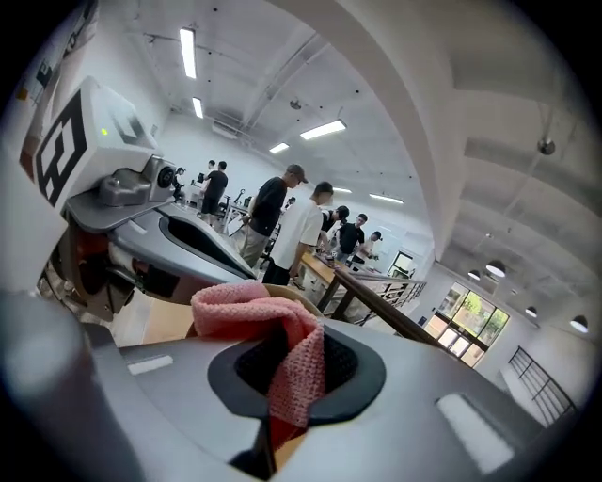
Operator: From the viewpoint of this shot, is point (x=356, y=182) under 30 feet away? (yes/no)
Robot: yes
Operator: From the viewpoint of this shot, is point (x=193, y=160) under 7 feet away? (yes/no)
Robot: no
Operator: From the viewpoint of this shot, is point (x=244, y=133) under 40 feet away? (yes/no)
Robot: yes
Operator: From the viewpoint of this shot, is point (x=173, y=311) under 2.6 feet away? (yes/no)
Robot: yes
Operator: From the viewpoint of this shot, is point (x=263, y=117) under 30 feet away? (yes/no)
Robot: yes
